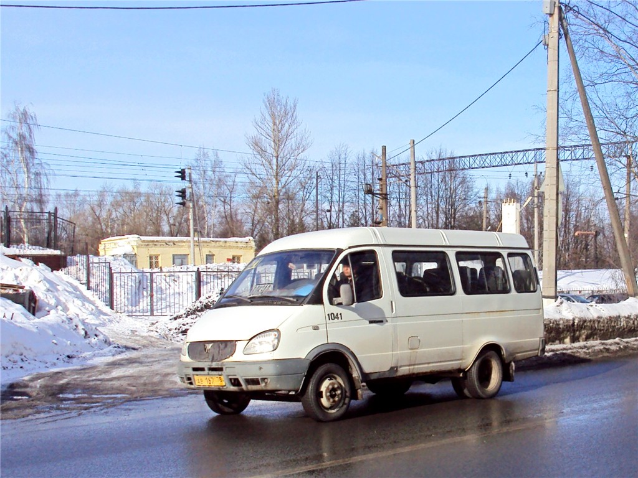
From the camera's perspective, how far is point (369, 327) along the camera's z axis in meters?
8.48

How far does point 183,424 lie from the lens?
8.26 meters

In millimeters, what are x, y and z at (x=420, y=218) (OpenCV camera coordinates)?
(8778, -1745, 59750)

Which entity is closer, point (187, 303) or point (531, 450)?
point (531, 450)

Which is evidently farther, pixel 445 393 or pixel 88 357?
pixel 88 357

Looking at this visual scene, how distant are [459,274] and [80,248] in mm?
34710

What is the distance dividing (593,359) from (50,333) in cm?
1144

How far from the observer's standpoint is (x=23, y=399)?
9.98 meters

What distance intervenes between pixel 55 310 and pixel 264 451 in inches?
477

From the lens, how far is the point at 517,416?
8.57 meters

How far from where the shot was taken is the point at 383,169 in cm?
3375

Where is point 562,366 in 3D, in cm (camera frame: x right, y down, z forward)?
(479, 251, 1362)

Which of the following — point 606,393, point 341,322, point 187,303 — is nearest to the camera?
point 341,322

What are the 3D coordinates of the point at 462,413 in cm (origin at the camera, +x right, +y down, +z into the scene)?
(182, 222, 880)

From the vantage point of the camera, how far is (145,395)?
10555mm

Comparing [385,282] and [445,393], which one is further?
[445,393]

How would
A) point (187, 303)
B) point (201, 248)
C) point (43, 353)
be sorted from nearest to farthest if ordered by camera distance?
point (43, 353)
point (187, 303)
point (201, 248)

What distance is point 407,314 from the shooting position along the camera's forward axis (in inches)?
352

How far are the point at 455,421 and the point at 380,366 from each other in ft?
3.56

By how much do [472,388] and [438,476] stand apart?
4058 millimetres

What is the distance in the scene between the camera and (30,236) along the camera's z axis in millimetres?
29078

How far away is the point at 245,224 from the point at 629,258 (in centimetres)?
5077

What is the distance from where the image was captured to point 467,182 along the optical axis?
203 feet
